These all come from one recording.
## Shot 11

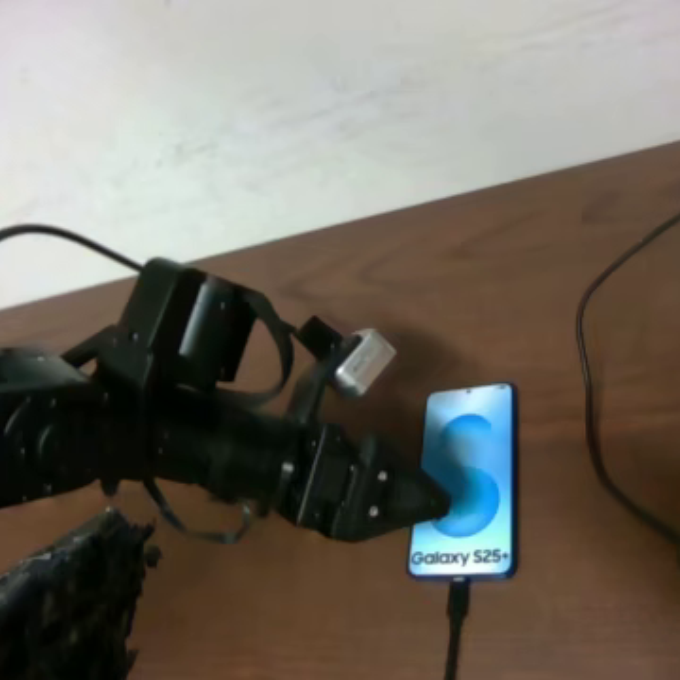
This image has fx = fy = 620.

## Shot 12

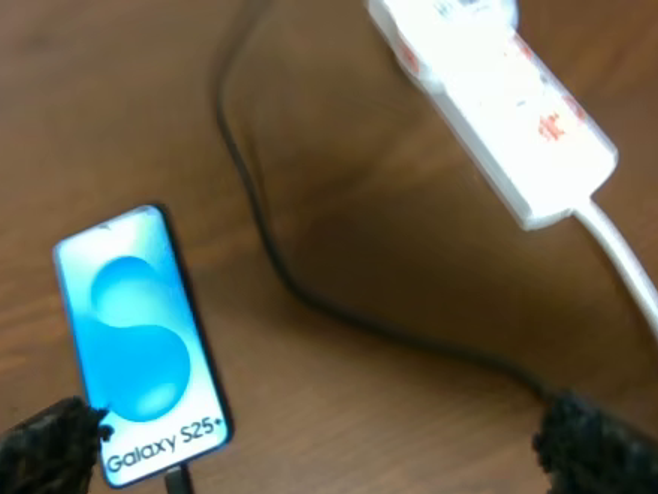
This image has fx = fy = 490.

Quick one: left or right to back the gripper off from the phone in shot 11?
left

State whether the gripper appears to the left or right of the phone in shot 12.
right

